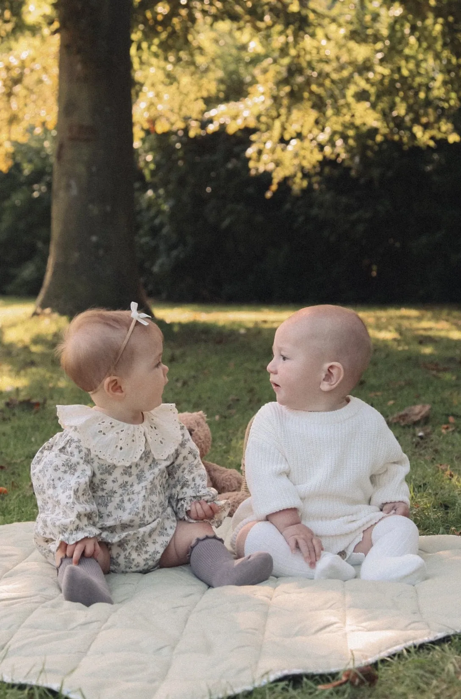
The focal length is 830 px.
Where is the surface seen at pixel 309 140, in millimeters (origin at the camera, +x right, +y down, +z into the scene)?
(1154, -3068, 12180)

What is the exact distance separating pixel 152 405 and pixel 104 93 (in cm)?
684

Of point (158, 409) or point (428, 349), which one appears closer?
point (158, 409)

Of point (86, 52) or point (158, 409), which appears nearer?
point (158, 409)

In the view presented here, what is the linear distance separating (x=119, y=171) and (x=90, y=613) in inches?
285

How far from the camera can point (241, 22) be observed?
11.1m

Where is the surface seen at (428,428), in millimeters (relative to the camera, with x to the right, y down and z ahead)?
(1237, 495, 5180)

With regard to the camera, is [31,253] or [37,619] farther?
[31,253]

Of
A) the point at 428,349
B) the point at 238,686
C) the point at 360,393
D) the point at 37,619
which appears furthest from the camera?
the point at 428,349

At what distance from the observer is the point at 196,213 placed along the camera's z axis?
15.4 meters

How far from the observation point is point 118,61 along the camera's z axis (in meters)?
9.09

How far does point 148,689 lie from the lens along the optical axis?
210 cm

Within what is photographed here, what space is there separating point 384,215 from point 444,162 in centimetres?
133

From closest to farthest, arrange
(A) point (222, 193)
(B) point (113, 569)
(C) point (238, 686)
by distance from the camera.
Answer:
1. (C) point (238, 686)
2. (B) point (113, 569)
3. (A) point (222, 193)

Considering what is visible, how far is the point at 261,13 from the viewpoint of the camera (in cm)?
1063

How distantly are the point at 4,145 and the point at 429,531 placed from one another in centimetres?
1150

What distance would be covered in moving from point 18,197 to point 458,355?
40.4 ft

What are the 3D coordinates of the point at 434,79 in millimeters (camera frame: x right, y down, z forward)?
(2906, -3851, 11812)

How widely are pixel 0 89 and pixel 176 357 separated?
22.6ft

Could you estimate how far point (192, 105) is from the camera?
1353cm

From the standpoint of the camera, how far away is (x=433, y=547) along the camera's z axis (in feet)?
10.4

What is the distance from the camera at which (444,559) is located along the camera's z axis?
117 inches

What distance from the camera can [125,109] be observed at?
30.2 ft
